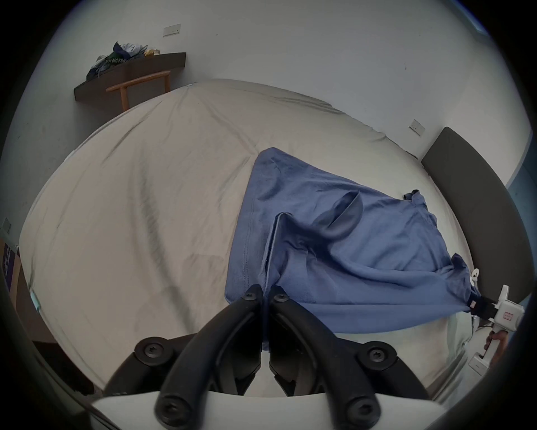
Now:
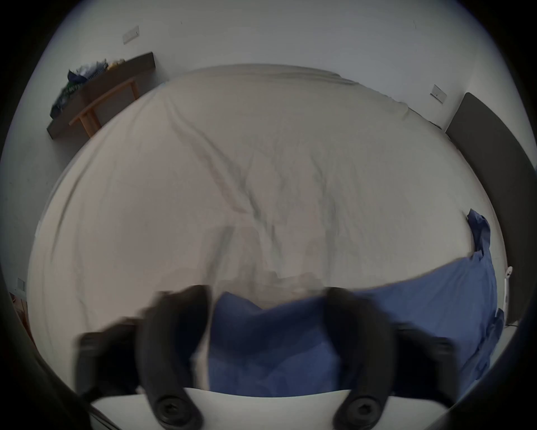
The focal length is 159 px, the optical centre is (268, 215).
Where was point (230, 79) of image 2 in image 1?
[250, 96]
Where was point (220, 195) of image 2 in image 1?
[249, 148]
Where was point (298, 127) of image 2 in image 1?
[289, 132]
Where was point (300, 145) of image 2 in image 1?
[289, 139]
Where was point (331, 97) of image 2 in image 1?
[316, 120]
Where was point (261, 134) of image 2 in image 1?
[269, 131]
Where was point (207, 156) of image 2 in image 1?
[241, 133]
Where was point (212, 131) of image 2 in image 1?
[242, 124]
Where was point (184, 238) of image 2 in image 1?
[231, 157]
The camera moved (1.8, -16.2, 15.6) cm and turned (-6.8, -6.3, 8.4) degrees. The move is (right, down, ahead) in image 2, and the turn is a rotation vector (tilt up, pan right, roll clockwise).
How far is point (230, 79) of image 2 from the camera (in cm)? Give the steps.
In image 1: (250, 96)
Lens distortion: too large to triangulate
Estimated depth ≈ 41.6 cm
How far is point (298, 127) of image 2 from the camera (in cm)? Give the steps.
In image 1: (289, 132)
Lens distortion: too large to triangulate
Estimated depth ≈ 24.0 cm
